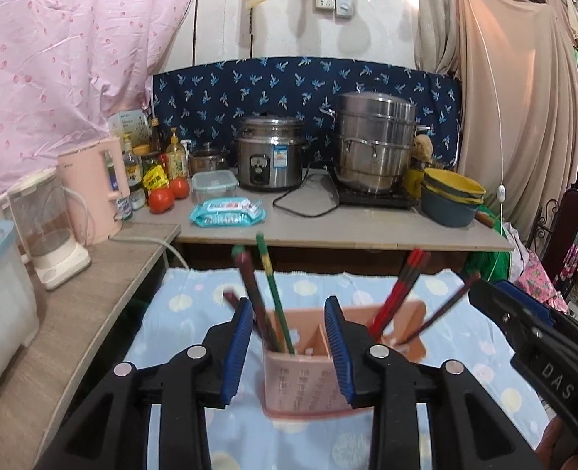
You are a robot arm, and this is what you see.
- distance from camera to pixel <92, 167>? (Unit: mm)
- 453 mm
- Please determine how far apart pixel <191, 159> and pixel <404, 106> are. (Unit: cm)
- 83.7 cm
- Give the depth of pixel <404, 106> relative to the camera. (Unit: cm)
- 66.8 cm
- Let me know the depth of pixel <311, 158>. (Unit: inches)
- 45.3 in
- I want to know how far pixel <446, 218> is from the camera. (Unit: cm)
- 71.6 cm
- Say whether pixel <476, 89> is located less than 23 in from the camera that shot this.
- no
